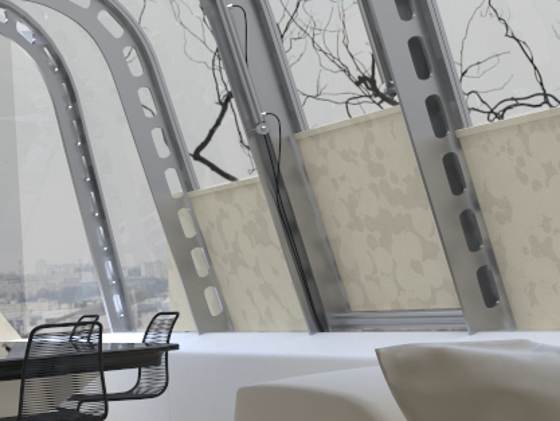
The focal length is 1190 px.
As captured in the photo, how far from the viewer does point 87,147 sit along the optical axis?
9888mm

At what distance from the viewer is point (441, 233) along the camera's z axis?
580 centimetres

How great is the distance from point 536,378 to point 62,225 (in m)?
8.86

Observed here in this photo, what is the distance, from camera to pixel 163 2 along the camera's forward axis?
796cm

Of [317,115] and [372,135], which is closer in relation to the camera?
[372,135]

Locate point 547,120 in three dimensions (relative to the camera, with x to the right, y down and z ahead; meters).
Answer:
(1.20, -0.40, 5.30)

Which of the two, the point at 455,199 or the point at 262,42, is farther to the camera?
the point at 262,42

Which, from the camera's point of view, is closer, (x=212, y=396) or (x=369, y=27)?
(x=369, y=27)

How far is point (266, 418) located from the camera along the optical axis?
77.2 inches

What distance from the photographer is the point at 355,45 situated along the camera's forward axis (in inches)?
254

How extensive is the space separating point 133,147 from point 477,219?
3.93 m

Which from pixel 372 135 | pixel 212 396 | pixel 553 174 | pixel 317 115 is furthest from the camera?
pixel 212 396

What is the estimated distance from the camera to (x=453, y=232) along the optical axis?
5839 millimetres

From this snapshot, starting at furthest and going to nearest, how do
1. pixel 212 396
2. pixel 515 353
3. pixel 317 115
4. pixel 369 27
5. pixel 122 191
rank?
pixel 122 191 → pixel 212 396 → pixel 317 115 → pixel 369 27 → pixel 515 353

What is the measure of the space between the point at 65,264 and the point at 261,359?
3.41 metres

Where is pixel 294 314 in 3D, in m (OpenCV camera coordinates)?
(0.10, 0.68, 7.79)

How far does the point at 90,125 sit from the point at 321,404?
8.15 metres

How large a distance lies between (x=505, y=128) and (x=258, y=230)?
8.65 feet

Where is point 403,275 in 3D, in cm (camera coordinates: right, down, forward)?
(69, 36, 662)

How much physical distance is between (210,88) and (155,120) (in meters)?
0.72

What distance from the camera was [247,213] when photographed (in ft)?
25.9

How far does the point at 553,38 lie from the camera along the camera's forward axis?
521cm

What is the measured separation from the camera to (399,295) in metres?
6.71
